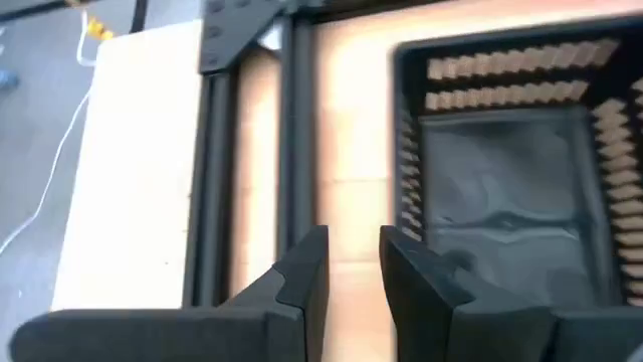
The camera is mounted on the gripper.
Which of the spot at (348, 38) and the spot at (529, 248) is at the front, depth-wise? The spot at (529, 248)
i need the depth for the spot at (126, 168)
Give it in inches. 8.6 inches
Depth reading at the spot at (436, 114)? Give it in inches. 7.5 inches
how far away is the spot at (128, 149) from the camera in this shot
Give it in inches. 8.8 inches
